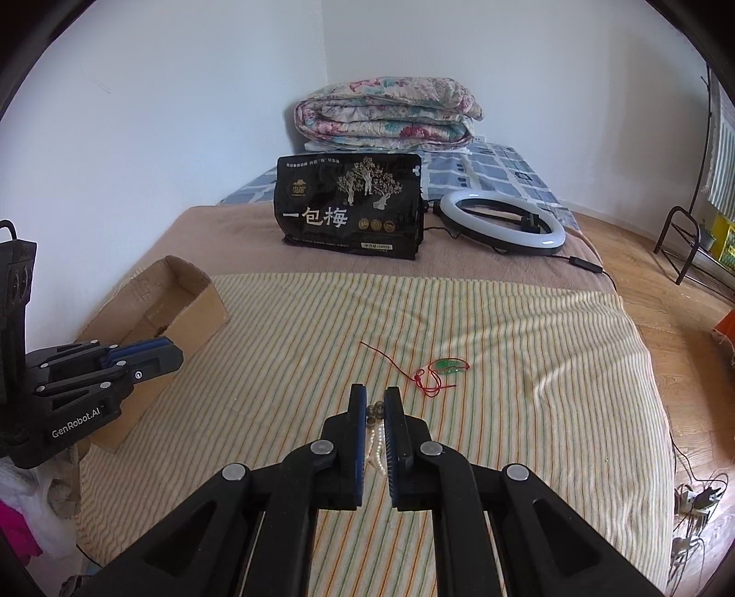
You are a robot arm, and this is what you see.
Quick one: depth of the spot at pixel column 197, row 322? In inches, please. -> 11.2 in
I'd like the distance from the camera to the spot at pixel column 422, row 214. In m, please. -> 0.401 m
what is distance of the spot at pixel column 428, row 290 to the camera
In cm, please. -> 35.5 cm
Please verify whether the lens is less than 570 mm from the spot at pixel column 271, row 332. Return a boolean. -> True
